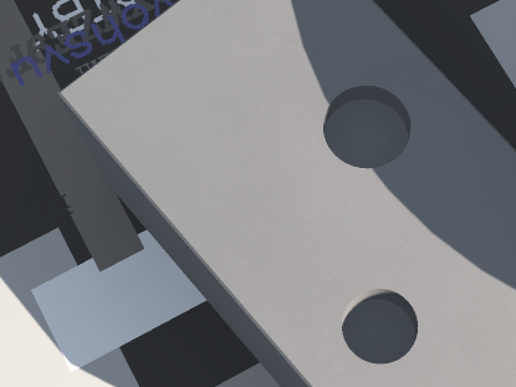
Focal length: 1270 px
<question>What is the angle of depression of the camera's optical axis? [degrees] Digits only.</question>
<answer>73</answer>
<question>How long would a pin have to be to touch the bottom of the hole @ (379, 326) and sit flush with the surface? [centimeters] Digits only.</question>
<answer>0.9</answer>
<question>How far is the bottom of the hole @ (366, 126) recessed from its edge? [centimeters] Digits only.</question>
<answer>0.7</answer>
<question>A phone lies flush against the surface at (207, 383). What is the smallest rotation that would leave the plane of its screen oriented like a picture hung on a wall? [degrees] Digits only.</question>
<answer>90</answer>
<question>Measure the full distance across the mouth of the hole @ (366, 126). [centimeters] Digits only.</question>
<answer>1.7</answer>
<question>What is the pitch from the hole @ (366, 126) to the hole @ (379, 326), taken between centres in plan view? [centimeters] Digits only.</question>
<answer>3.9</answer>
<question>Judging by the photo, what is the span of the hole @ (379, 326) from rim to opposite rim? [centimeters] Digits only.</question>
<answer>1.4</answer>
